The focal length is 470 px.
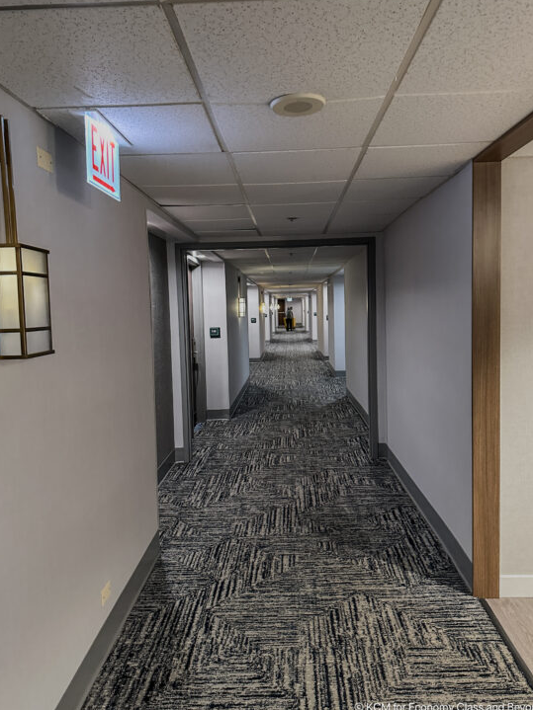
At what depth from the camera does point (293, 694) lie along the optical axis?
68.9 inches

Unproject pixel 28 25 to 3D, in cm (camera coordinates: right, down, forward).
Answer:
(-54, -75, 107)

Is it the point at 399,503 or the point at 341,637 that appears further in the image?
the point at 399,503

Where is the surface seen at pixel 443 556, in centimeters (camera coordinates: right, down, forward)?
(99, 112, 265)

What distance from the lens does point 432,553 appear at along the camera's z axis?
2695 mm

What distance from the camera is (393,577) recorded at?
2.48 metres

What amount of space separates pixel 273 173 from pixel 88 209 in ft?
3.02

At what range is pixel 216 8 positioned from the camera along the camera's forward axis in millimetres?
1020

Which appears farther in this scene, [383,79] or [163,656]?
[163,656]

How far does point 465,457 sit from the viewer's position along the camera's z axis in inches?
92.0

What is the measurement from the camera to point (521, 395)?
2.21 m

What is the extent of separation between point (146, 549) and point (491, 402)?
193 cm

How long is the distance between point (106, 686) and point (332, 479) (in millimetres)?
2424

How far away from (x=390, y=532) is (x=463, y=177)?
6.90 feet

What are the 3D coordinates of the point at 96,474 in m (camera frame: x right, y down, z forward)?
(-0.69, 0.49, 1.97)

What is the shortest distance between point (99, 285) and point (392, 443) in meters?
3.00

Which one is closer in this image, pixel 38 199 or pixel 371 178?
pixel 38 199

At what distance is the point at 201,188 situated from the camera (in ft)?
8.55

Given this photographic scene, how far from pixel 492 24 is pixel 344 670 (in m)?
2.15

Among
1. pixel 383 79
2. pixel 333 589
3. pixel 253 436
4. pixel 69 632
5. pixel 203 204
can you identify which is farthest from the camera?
pixel 253 436

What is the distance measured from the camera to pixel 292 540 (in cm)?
293

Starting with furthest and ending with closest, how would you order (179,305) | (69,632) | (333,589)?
(179,305) > (333,589) > (69,632)

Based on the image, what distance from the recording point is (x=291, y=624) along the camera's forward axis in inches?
84.0
